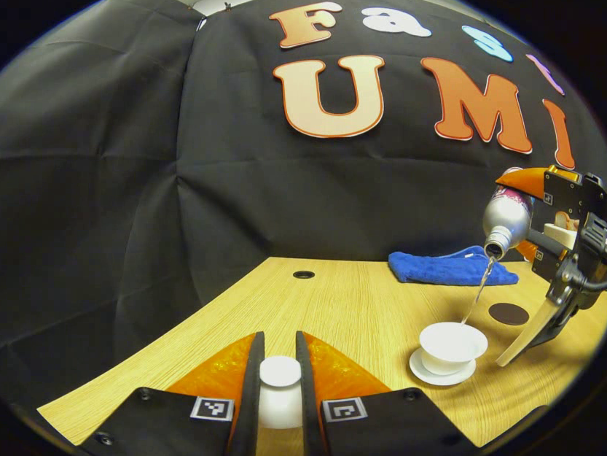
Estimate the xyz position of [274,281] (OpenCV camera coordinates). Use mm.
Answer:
(-68, 146, 539)

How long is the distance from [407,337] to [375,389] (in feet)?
0.90

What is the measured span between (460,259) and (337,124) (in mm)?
547

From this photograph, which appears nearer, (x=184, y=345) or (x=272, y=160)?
(x=184, y=345)

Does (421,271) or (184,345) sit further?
(421,271)

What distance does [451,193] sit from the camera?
55.6 centimetres

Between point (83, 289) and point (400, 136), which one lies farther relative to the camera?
point (400, 136)

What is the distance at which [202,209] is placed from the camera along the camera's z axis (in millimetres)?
651

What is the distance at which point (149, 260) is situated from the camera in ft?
1.61

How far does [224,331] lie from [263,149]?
548mm

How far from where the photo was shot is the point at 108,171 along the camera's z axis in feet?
1.20

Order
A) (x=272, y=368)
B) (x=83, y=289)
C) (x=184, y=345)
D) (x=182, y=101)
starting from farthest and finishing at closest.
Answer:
(x=182, y=101), (x=83, y=289), (x=184, y=345), (x=272, y=368)

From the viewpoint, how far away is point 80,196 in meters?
0.30

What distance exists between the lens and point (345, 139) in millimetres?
593

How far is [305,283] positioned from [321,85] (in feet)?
2.03

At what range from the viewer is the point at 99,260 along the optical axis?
0.34m

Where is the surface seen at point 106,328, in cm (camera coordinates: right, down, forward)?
(-42.5, 24.9, 32.7)

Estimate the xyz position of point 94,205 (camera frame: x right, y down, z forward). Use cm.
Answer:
(-42.7, -6.2, 33.6)

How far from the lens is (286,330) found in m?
0.33

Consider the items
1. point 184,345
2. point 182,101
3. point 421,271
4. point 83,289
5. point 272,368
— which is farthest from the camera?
point 182,101

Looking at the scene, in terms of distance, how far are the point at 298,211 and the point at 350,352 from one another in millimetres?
479

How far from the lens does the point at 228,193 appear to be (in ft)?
2.16

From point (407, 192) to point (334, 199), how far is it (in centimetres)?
20.8
